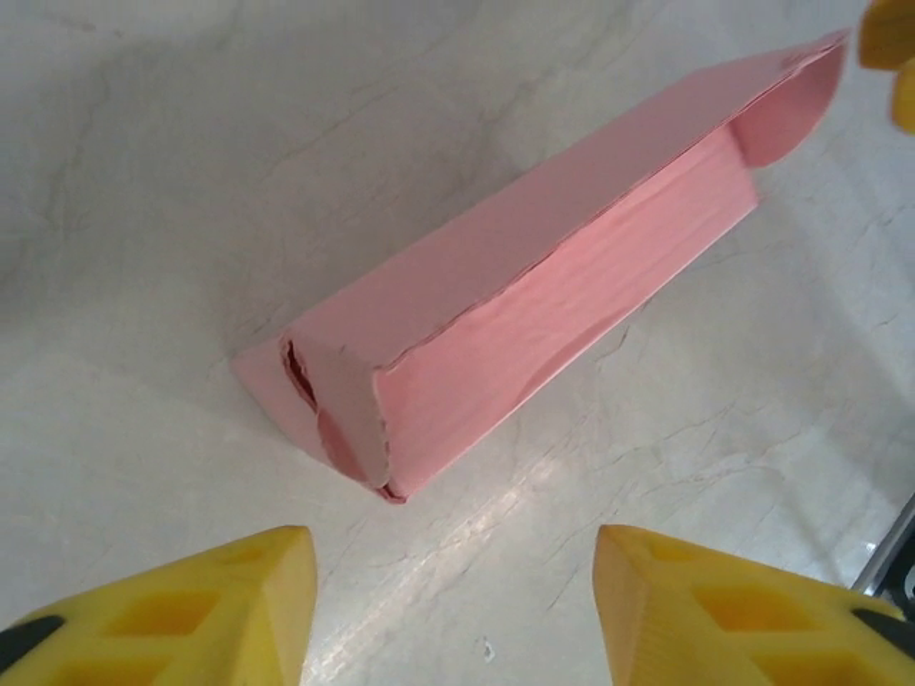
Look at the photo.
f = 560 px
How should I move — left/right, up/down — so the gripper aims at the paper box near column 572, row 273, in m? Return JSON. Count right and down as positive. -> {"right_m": 0.030, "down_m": -0.026}
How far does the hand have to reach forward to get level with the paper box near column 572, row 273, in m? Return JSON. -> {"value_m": 0.067}
